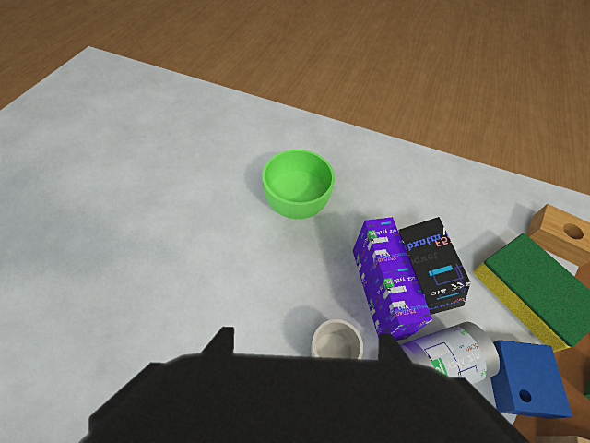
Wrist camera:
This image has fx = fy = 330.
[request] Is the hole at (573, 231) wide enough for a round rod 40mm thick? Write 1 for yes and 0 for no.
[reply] 0
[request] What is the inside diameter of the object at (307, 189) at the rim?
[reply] Approx. 86mm.
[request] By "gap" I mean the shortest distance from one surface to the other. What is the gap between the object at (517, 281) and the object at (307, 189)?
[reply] Approx. 196mm.
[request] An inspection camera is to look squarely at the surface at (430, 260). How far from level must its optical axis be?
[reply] Approx. 67°.
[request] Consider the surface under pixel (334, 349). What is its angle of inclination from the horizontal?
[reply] Approx. 0°.
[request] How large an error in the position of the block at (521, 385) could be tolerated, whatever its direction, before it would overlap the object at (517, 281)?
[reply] Approx. 16mm.
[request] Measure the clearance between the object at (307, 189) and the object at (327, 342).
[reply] Approx. 143mm.
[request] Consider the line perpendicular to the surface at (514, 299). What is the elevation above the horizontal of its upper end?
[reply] Approx. 1°.
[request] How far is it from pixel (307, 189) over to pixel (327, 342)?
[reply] Approx. 207mm.
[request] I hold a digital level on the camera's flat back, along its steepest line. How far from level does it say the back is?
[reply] Approx. 33°.
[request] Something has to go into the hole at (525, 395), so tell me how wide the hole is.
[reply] Approx. 11mm.
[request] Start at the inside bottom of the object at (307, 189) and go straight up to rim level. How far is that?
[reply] Approx. 36mm.
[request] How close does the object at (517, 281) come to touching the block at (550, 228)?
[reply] Approx. 25mm.
